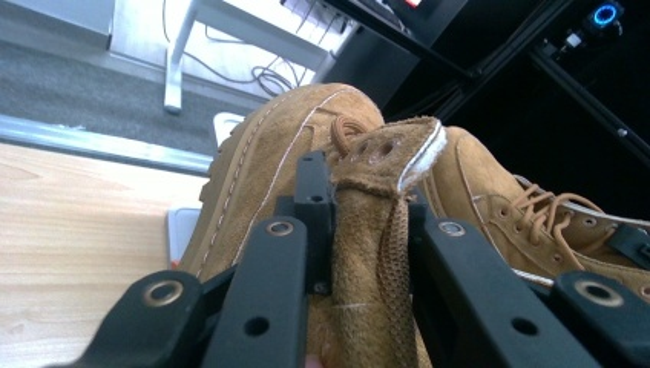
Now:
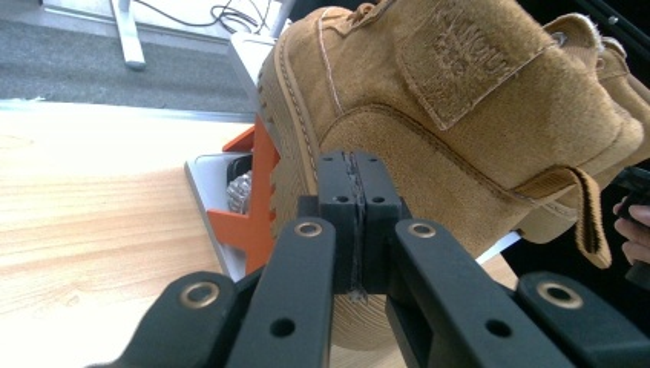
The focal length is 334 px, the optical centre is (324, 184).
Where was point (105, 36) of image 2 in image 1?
[153, 81]
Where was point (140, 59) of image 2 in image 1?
[177, 104]
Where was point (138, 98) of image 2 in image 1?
[167, 139]
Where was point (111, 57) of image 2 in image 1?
[153, 100]
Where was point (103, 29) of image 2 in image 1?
[153, 76]
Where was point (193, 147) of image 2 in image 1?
[179, 199]
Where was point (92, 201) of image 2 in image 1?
[70, 236]
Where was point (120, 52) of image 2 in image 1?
[162, 97]
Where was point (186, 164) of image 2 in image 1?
[167, 214]
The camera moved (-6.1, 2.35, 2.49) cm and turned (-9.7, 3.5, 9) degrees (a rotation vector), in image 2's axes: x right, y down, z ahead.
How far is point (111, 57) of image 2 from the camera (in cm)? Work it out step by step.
Match in image 1: (153, 100)
Lens distortion: small
Without the rotation = (153, 100) rotated by (9.7, -3.5, -9) degrees = (99, 65)
Parallax in x = 99 - 111 = -12 px
Pixels from centre = 99 - 324 = -225 px
Depth = (focal length × move right - pixels from centre × move ahead) / parallax = (334 × (-6.1) - (-225) × 2.49) / (-12) = (-2037.4 - (-560.25)) / (-12) = -1477.15 / (-12) = 123.1 cm
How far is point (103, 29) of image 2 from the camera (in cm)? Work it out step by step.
Match in image 1: (153, 76)
Lens distortion: small
Without the rotation = (153, 76) rotated by (9.7, -3.5, -9) degrees = (92, 38)
Parallax in x = 92 - 103 = -11 px
Pixels from centre = 92 - 324 = -232 px
Depth = (focal length × move right - pixels from centre × move ahead) / parallax = (334 × (-6.1) - (-232) × 2.49) / (-11) = (-2037.4 - (-577.68)) / (-11) = -1459.72 / (-11) = 132.7 cm
